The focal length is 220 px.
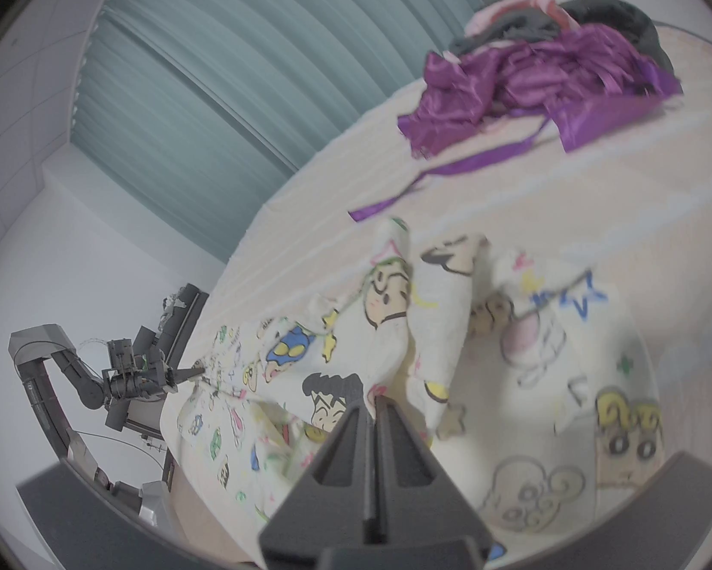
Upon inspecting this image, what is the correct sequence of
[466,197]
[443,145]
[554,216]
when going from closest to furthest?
[554,216], [466,197], [443,145]

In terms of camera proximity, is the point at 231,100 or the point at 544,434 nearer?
the point at 544,434

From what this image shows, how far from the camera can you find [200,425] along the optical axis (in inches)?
11.45

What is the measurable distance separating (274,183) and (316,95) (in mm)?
742

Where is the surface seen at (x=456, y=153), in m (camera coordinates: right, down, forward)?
(0.119, -0.158, 0.227)

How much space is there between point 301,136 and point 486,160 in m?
1.561

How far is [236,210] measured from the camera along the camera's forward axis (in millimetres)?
1851

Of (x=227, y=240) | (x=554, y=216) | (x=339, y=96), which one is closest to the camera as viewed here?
(x=554, y=216)

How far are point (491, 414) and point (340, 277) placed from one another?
0.609 feet

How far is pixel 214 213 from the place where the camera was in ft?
6.151

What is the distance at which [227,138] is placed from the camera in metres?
1.334

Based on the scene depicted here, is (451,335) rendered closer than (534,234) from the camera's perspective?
Yes

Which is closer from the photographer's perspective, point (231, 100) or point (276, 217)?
point (276, 217)

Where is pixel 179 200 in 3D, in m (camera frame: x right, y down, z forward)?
(-1.706, -0.806, 1.736)

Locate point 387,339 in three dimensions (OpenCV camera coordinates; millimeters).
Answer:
(13, 23, 91)

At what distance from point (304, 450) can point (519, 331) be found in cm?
14.7

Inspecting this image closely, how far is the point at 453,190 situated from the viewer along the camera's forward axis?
0.644 feet

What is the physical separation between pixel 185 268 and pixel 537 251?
9.398ft

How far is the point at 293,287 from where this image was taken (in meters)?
0.301

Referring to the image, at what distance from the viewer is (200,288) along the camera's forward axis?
2.214m

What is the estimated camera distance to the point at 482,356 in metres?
0.107

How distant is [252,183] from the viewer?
163.3 centimetres

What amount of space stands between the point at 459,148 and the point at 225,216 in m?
2.215
